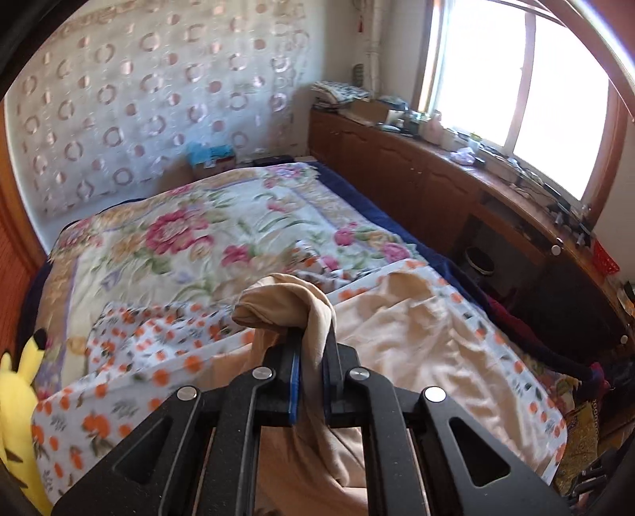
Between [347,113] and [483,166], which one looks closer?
[483,166]

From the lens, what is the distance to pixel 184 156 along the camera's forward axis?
1418mm

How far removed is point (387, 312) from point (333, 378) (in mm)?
234

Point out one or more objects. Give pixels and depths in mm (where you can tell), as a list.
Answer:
- wooden cabinet (416, 174): 1210 mm
- orange-dotted sheet (131, 349): 397 mm
- bed (369, 210): 985 mm
- bright window (516, 79)
- patterned curtain (158, 99): 1046 mm
- yellow plush toy (20, 381)

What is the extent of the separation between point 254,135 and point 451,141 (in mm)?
1342

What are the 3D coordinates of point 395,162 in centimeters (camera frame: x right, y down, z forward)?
(50.1, -61.8, 129.6)

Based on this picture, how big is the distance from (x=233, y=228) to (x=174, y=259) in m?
0.24

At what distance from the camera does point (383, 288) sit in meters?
0.33

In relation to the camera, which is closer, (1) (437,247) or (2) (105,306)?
(2) (105,306)

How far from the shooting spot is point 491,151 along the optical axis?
3.485 feet

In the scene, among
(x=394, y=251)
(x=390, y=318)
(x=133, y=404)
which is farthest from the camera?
(x=394, y=251)

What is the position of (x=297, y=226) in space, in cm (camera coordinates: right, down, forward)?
(-4.8, -14.4, 85.0)

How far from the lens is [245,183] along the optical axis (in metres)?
1.04

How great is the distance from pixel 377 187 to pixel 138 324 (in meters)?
1.46

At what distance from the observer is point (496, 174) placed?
1059 millimetres

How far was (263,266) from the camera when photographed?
69.1 cm

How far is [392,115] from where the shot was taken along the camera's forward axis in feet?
4.25

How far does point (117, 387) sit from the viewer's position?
0.597ft
